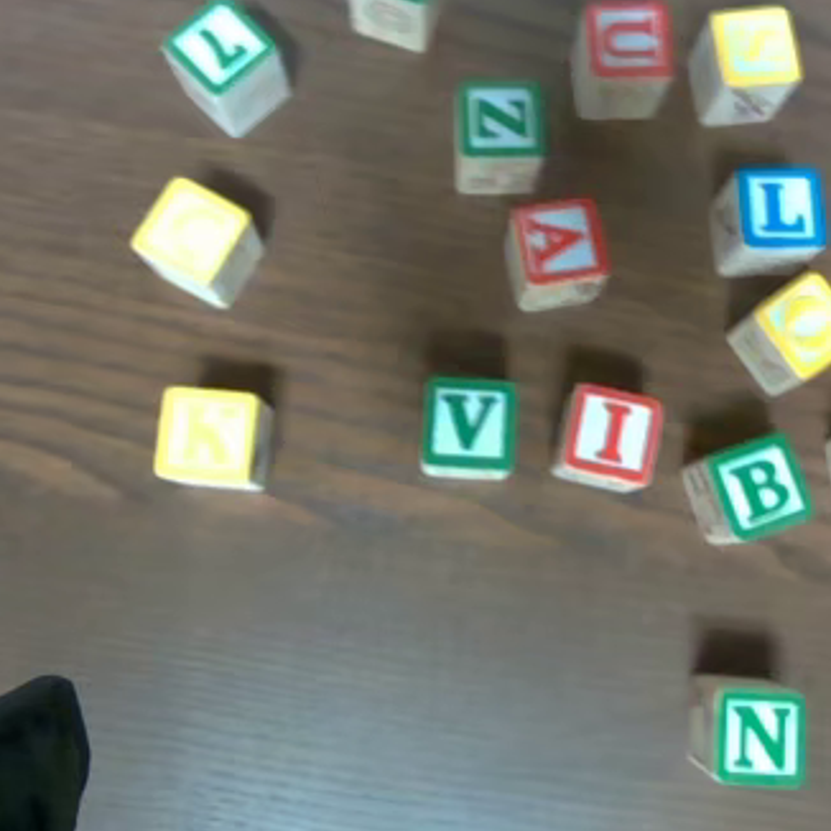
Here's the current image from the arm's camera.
Which way does the yellow-faced cube near column 200, row 243 travel if it's shoved inward, toward the photo's middle, left or right?
Answer: right
If the yellow-faced cube near column 200, row 243 were moved to the other side of the red-faced cube near column 613, row 419, which way would it travel in the picture, left or right?
Answer: right
From the wrist camera's view, if the gripper slides left, is it moving away from or toward the red-faced cube near column 613, row 419?
Answer: away from
